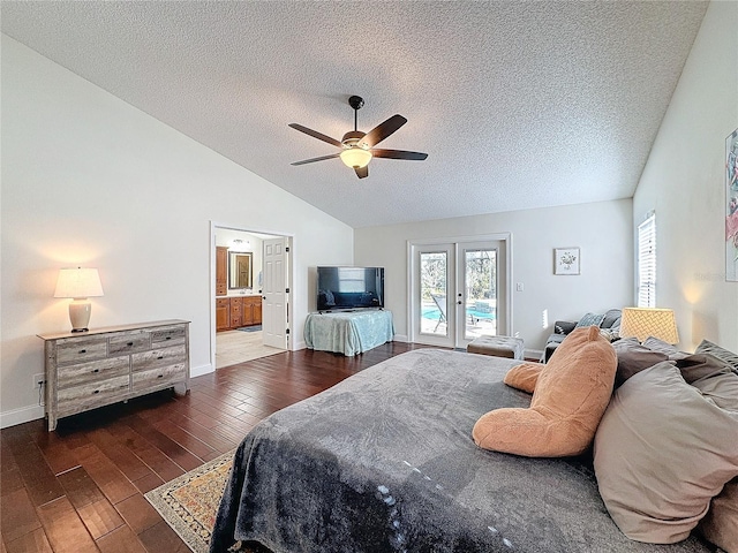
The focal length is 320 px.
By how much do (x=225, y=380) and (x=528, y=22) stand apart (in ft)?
14.5

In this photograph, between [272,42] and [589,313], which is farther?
[589,313]

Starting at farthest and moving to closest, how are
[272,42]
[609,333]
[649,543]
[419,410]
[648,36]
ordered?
[609,333] → [272,42] → [648,36] → [419,410] → [649,543]

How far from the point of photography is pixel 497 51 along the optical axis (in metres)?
2.24

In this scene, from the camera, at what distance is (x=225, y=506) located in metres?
1.39

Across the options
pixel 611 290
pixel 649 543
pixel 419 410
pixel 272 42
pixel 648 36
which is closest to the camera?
pixel 649 543

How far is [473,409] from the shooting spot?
5.08 feet

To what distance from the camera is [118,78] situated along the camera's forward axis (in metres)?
3.17

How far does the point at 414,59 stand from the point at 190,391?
3929 mm

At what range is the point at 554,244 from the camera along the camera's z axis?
4.80 metres

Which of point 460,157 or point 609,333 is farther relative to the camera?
point 460,157

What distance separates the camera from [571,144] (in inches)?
127

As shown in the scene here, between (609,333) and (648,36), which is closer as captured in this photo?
(648,36)

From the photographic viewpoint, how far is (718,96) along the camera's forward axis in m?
1.68

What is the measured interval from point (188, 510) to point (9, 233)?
9.58 ft

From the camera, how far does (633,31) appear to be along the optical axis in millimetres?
1982

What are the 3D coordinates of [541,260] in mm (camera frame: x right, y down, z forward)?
(2667, -241, 4914)

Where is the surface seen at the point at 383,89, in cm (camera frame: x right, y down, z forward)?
(12, -162, 275)

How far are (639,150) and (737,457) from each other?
11.7 feet

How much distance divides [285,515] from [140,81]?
13.1ft

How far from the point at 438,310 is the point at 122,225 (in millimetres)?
4833

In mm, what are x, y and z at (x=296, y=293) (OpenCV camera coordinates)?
(-1253, 291, 5523)

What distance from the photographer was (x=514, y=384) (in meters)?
1.81
